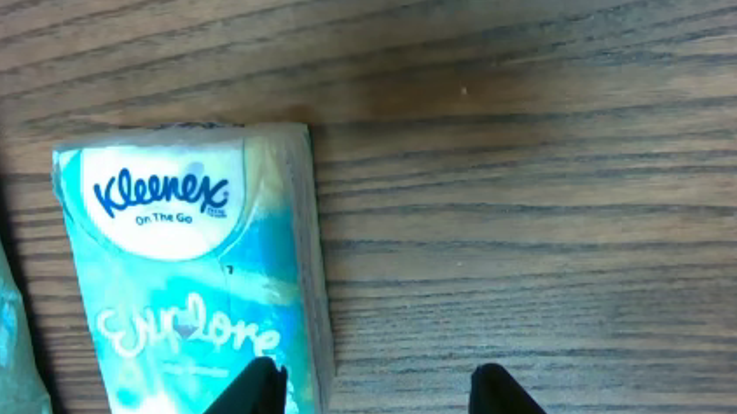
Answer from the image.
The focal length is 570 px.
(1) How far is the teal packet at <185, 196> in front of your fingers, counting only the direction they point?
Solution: Around 3.2 centimeters.
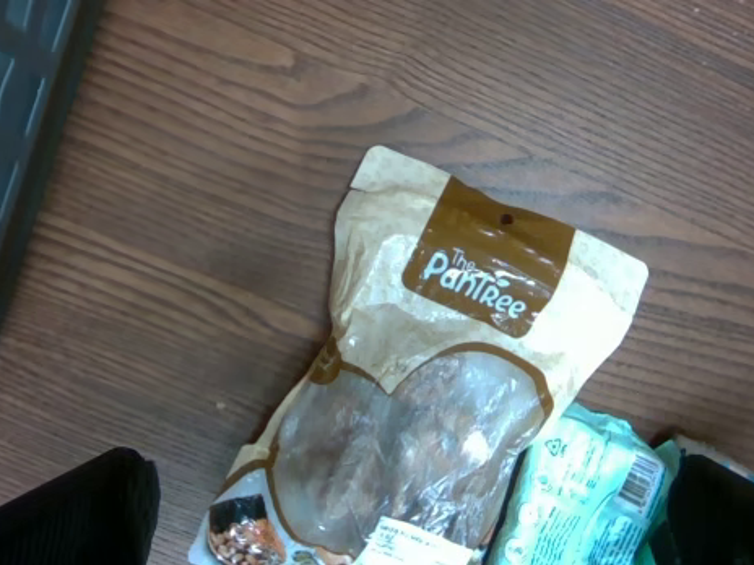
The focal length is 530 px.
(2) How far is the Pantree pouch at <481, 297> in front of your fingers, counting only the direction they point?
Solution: Around 15.4 centimeters.
